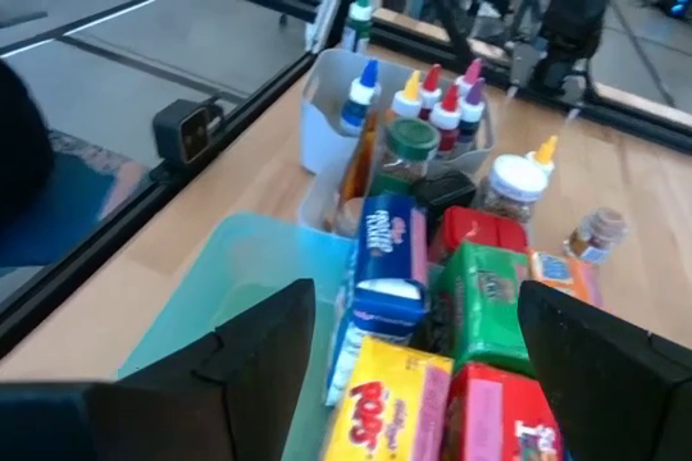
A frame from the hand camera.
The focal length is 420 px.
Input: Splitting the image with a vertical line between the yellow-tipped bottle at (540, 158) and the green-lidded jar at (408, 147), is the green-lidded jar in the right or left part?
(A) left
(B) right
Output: (A)
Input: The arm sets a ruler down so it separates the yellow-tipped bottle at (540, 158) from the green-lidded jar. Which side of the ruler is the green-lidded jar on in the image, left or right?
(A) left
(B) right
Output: (A)
